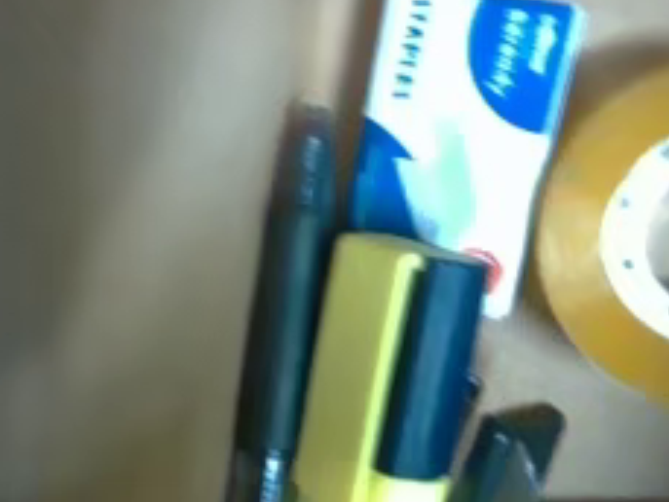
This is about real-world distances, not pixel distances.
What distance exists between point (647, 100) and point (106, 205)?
0.090 metres

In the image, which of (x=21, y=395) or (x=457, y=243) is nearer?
(x=21, y=395)

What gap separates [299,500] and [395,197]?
50mm

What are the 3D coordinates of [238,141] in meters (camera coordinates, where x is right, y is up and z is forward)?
(-0.014, 0.016, 0.138)

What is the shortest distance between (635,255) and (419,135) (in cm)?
3.8

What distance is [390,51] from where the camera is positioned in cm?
15.2

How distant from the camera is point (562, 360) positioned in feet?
0.557

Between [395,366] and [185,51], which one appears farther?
[395,366]

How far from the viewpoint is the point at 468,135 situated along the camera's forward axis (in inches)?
6.02

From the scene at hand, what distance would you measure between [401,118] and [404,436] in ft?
0.163

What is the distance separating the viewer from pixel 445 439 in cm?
14.2

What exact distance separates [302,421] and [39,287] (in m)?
0.069

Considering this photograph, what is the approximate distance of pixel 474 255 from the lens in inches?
6.08

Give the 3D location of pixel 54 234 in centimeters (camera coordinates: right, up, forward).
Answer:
(-2.8, 0.2, 9.2)

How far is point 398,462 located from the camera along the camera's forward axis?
140 mm

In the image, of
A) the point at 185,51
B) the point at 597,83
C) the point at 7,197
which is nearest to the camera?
the point at 7,197

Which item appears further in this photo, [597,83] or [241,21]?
[597,83]

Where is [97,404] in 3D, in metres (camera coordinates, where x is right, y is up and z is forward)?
(-0.027, -0.018, 0.106)

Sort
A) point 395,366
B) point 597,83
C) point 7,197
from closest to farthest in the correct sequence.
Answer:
point 7,197 < point 395,366 < point 597,83

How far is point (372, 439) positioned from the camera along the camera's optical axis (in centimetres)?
14.0

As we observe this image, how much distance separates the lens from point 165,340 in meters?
0.123

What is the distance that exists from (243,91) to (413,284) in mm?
36

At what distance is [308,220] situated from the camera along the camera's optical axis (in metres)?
0.152
